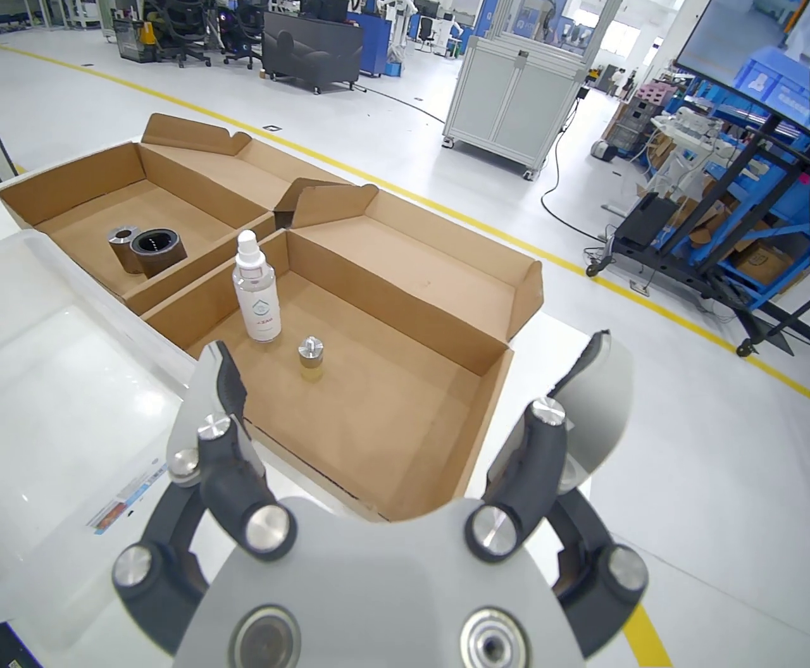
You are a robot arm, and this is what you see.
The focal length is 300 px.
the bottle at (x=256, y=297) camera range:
12 in
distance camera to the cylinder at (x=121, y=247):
14 in
